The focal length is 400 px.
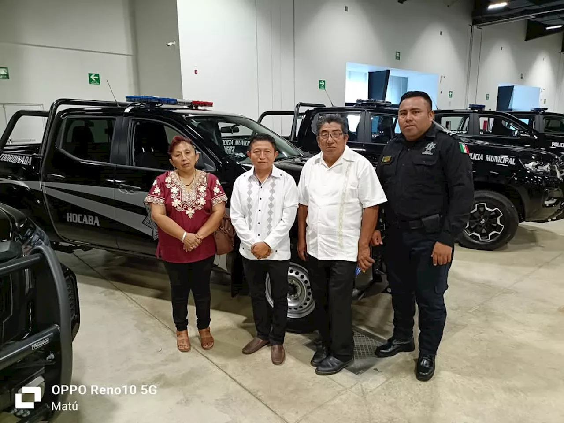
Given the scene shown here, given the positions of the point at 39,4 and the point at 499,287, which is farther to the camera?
the point at 39,4

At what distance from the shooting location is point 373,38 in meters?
11.4

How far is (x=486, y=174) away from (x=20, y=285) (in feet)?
16.4

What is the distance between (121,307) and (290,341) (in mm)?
1602

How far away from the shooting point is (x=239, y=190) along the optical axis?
2.55m

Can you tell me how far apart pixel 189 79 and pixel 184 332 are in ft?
19.3

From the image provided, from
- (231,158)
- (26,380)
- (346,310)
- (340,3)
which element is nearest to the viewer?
(26,380)

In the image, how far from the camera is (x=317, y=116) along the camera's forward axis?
5.86 metres

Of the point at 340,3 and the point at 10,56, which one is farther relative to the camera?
the point at 340,3

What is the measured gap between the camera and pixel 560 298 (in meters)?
3.72

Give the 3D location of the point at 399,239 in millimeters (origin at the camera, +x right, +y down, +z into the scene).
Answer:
(716, 167, 2459)

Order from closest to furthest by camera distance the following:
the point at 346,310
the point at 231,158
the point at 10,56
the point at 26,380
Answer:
the point at 26,380
the point at 346,310
the point at 231,158
the point at 10,56

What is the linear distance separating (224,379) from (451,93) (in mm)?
14646

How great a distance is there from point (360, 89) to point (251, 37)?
620 centimetres

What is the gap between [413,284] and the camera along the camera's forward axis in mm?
2600

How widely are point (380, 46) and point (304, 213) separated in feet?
34.8

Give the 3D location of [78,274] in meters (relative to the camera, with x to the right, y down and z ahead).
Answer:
(-2.21, 0.68, 4.38)

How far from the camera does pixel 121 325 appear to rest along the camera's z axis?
10.7ft

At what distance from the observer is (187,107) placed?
13.1ft

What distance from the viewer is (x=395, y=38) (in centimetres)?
1202

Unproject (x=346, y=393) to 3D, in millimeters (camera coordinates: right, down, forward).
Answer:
(378, 1061, 2357)

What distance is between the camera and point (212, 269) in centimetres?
308

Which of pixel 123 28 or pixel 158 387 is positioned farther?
pixel 123 28
